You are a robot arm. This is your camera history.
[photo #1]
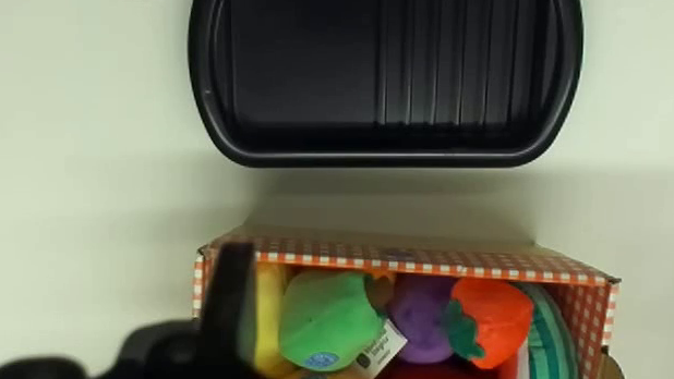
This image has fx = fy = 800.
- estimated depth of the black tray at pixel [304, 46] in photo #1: 539 mm
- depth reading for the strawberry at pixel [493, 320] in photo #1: 480 mm
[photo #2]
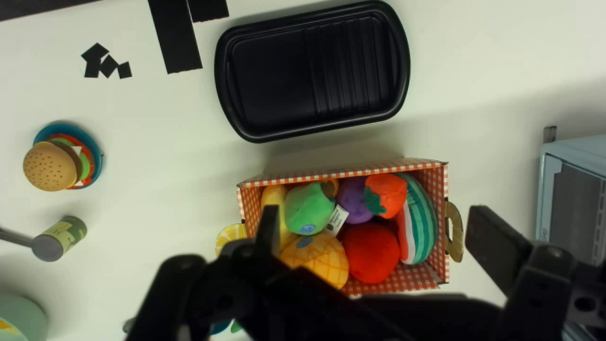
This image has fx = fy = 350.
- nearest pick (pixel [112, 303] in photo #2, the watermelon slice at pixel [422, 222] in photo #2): The watermelon slice at pixel [422, 222] in photo #2
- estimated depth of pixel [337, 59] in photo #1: 543 mm
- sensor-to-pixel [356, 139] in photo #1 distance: 557 mm
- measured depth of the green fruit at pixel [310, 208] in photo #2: 419 mm
